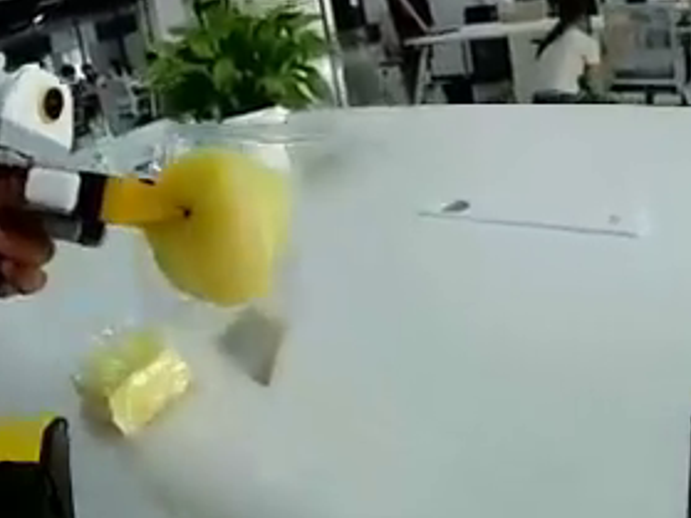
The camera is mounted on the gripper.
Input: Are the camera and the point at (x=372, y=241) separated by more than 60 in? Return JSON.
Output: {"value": false}
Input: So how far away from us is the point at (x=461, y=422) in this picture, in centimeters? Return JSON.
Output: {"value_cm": 35.0}
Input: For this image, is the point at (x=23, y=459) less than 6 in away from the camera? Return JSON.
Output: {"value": true}
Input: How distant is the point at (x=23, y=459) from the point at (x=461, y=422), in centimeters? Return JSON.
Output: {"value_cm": 31.0}
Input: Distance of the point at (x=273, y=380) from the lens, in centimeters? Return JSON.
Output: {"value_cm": 43.4}
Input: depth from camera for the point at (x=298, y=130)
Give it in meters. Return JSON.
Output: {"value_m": 1.334}
